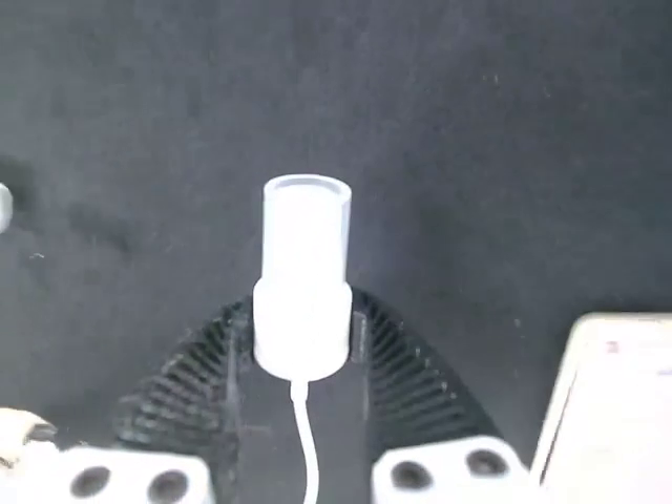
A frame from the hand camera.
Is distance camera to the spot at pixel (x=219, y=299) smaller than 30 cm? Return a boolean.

True

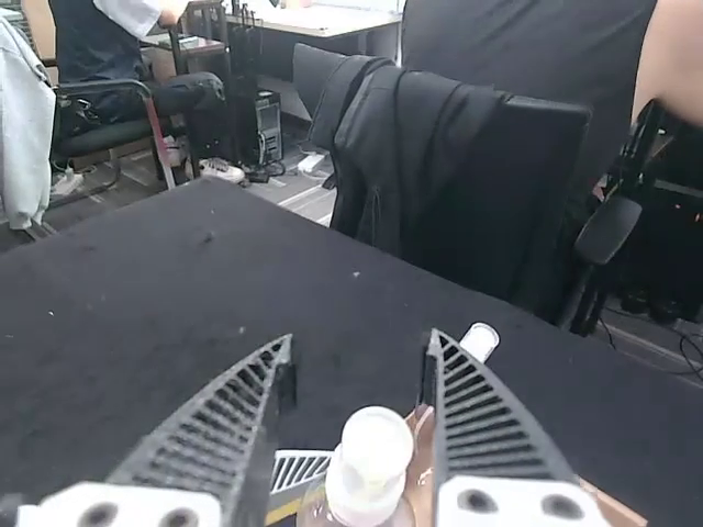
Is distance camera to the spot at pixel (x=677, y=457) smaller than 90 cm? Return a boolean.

True

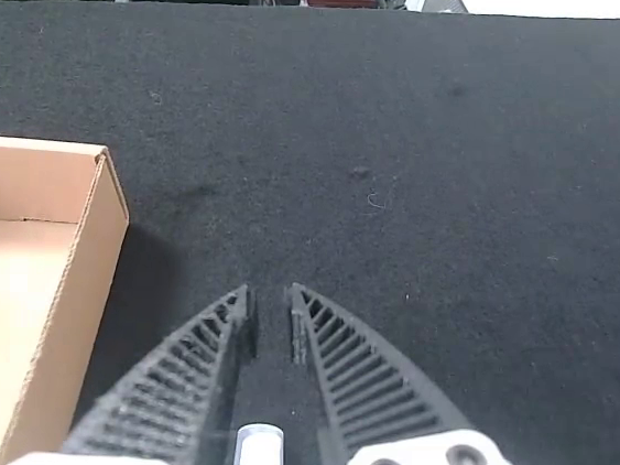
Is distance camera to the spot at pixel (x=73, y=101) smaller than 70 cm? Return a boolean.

True

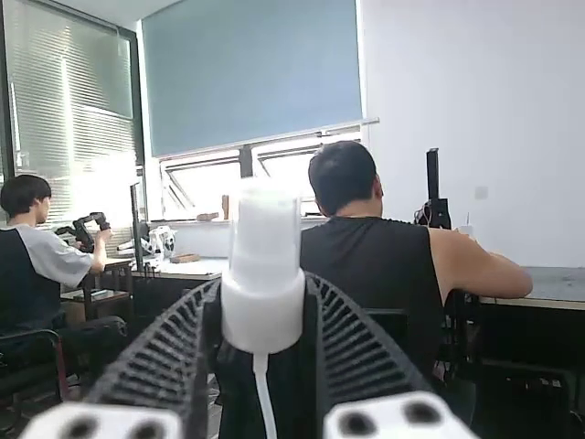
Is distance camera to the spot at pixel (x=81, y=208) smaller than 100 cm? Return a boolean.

False

